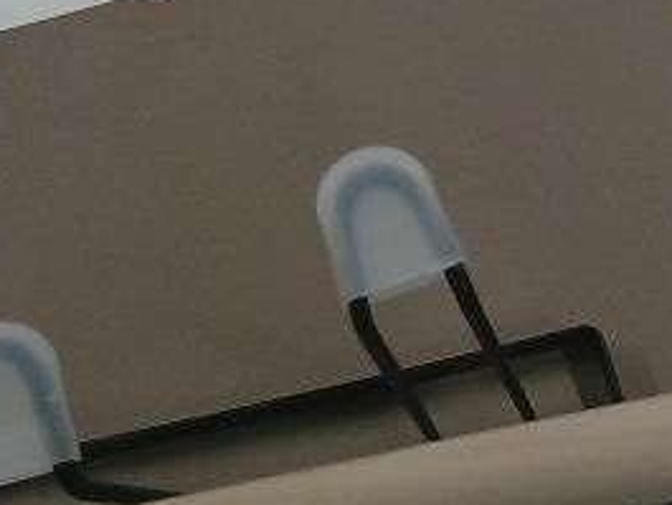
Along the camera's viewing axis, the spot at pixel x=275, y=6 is 40 centimetres out.
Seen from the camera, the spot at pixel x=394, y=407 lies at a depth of 34 centimetres.
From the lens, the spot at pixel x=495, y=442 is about 16 centimetres away.
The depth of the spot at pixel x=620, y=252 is 35 centimetres.
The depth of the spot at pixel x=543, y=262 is 35 centimetres.
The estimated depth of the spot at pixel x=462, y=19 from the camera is 38 centimetres.
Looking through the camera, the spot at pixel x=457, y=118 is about 37 centimetres away.
